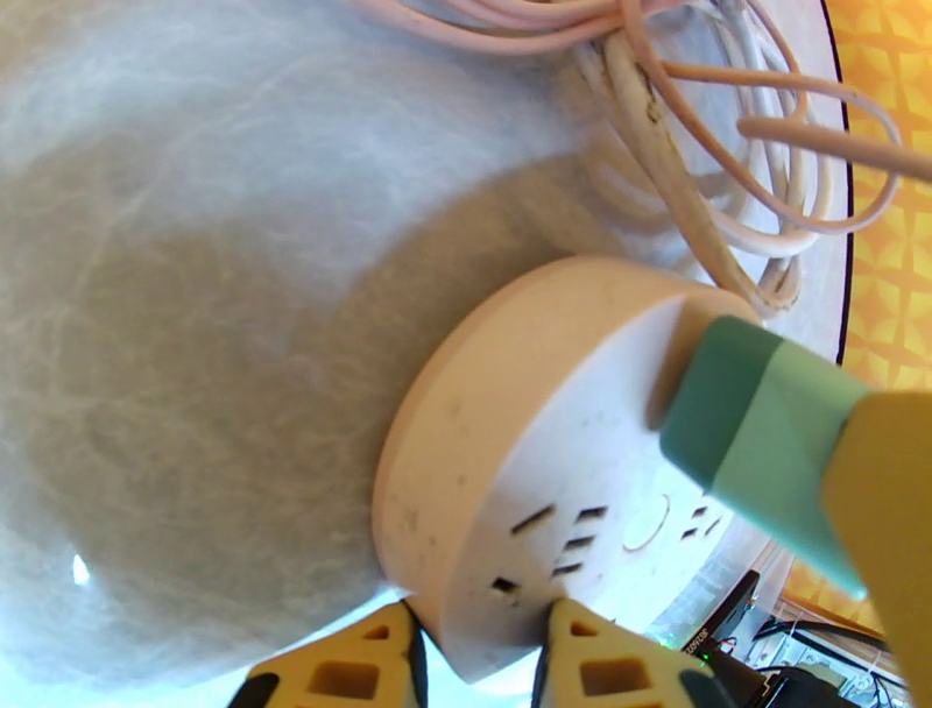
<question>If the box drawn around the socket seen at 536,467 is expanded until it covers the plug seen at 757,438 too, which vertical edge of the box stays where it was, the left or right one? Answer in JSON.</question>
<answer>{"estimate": "left"}</answer>
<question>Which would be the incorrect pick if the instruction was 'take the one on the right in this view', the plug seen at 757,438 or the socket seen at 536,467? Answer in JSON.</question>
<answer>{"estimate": "the socket"}</answer>
